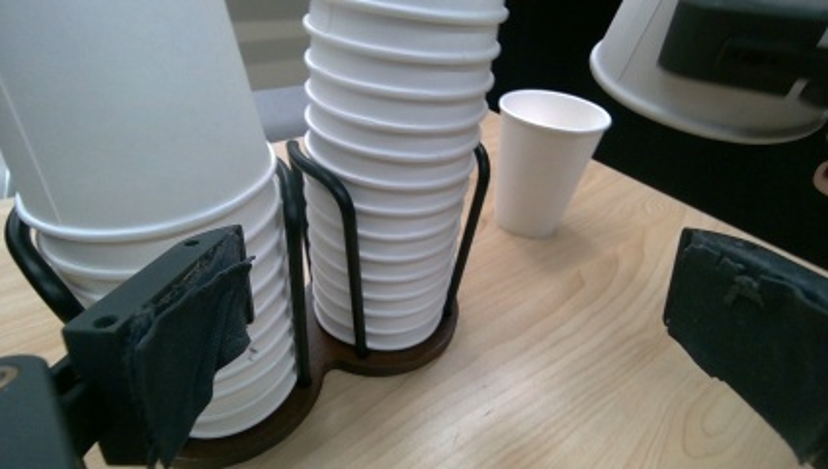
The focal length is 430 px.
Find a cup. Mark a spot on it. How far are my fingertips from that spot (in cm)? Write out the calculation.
Where the fingertips would meet: at (450, 262), depth ≈ 11.4 cm
Cup: at (534, 198), depth ≈ 35.6 cm
Forward = object depth - fingertip depth = 35.6 - 11.4 = 24.2 cm
Right of the fingertips ≈ 9.1 cm
Down from the fingertips ≈ -3.8 cm
Distance = √(forward² + right² + down²) = √(24.2² + 9.1² + (-3.8)²) = 26.1 cm
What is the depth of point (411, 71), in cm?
16.2
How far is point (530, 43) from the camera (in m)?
1.342
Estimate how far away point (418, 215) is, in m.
0.202
